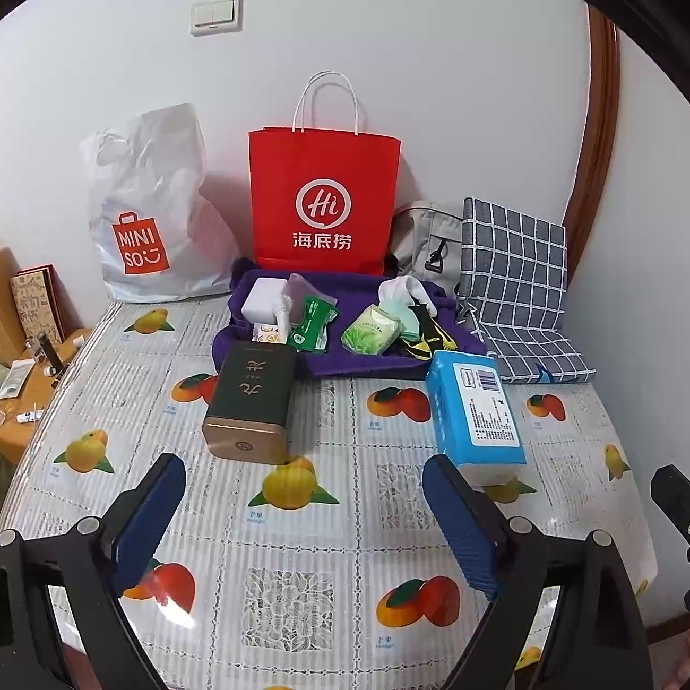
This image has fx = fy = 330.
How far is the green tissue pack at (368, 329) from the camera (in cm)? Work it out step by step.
Real size ≈ 6.1 cm
Endpoints: (356, 318), (388, 348)
Size in pixels = √((388 - 356)² + (348 - 318)²) = 44 px
Distance = focal length · real size / size in pixels = 330 · 6.1 / 44 = 45.7 cm
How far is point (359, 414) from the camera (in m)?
0.383
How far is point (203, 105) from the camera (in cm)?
42.4
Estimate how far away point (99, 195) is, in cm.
35.8
